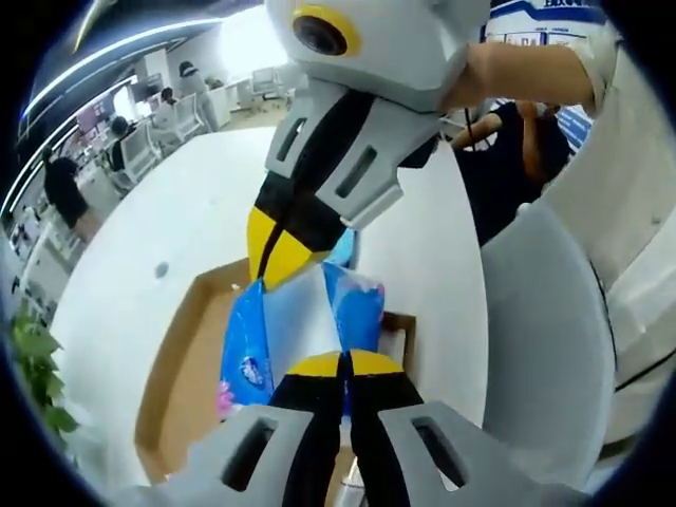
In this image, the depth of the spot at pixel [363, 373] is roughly 79 mm.
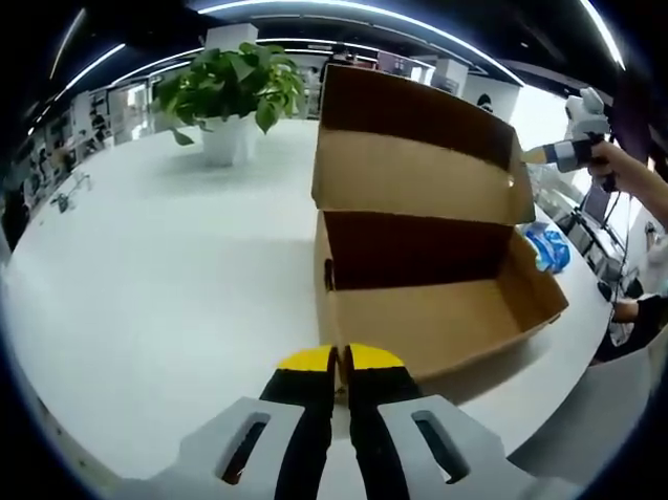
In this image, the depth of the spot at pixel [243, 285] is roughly 240 mm.
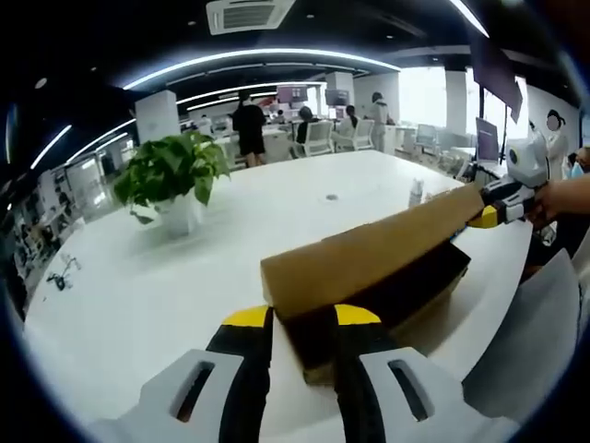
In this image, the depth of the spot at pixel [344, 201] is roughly 614 mm.
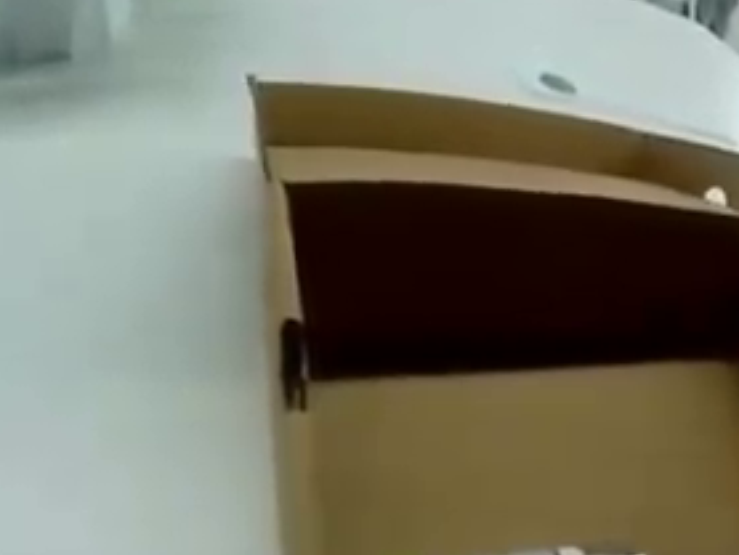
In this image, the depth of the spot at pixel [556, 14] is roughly 733 mm.
